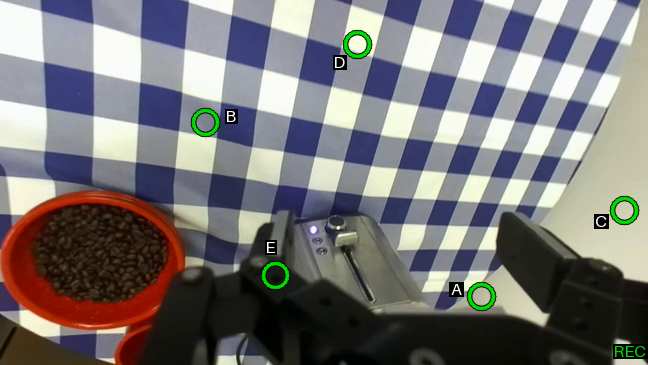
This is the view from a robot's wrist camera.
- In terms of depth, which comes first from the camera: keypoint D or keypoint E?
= keypoint E
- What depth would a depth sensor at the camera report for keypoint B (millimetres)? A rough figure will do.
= 410
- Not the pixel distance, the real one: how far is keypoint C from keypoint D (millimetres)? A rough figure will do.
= 562
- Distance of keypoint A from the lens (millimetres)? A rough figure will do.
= 675
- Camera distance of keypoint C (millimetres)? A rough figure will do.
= 637
